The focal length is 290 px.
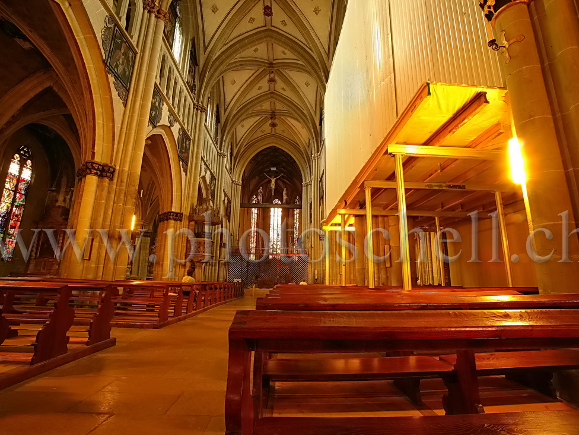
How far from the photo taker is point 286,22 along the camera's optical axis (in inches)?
539

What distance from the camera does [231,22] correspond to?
13196 mm

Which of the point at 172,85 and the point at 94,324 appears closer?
the point at 94,324

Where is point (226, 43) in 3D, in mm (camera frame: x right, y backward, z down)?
(-2995, -13831, -8281)

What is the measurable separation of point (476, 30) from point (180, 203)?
11.0m

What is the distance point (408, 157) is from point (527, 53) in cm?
177

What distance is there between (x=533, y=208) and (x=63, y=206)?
15362 mm

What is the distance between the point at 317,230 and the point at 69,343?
14.7 metres

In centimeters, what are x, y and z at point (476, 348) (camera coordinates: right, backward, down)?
(66, -102, 46)

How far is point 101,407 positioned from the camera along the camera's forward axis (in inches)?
63.5

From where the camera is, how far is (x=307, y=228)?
823 inches

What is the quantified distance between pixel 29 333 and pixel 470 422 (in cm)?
489

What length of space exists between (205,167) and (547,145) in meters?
14.2

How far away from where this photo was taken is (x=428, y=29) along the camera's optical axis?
331 centimetres

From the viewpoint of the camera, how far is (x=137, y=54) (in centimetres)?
784

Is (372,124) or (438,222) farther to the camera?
(438,222)

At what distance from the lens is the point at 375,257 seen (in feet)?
21.2

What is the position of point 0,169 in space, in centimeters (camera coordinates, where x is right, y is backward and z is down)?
(-1020, -1033, -169)

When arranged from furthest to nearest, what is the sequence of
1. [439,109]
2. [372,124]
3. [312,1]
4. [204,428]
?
1. [312,1]
2. [372,124]
3. [439,109]
4. [204,428]

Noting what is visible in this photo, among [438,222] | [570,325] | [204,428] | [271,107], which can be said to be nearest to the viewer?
[570,325]

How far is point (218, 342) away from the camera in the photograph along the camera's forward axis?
337 cm

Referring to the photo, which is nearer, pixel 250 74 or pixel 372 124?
pixel 372 124

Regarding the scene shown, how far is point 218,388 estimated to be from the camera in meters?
1.92
